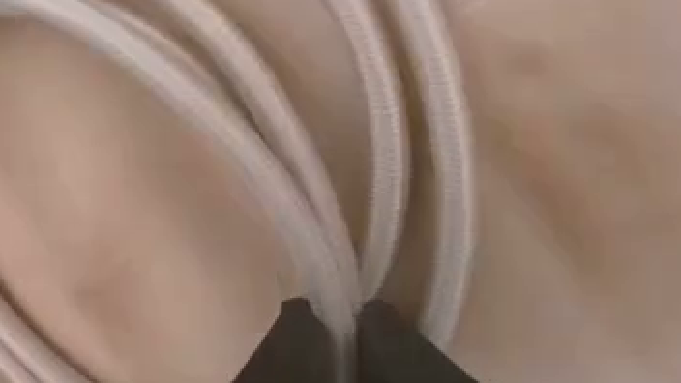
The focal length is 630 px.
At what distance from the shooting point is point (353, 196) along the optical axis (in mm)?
110

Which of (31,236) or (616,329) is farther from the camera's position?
(31,236)

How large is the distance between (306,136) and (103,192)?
48 millimetres

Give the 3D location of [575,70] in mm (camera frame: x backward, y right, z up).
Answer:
(-96, 34, 17)

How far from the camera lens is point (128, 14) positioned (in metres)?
0.110

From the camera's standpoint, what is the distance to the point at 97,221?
127 millimetres

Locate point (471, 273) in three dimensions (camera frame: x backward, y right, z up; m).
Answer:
(-0.105, 0.021, -0.014)

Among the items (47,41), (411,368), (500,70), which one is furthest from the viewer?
(47,41)

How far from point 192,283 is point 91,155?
1.31 inches

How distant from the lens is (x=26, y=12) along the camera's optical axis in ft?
0.358

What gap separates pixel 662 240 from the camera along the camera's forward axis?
98 mm

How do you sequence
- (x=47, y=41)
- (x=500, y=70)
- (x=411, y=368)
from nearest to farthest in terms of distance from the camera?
(x=411, y=368) → (x=500, y=70) → (x=47, y=41)

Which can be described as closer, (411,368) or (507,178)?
(411,368)

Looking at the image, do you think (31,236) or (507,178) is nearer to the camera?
(507,178)

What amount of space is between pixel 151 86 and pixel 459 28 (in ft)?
0.168

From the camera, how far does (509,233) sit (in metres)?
0.104

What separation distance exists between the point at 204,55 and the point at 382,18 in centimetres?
3.2

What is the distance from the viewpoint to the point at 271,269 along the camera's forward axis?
11.8cm

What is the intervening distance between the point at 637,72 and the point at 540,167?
18mm

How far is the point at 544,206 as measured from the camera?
0.334 ft

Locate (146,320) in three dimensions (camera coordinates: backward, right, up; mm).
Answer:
(-130, -42, -28)

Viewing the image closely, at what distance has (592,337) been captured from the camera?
0.104 meters
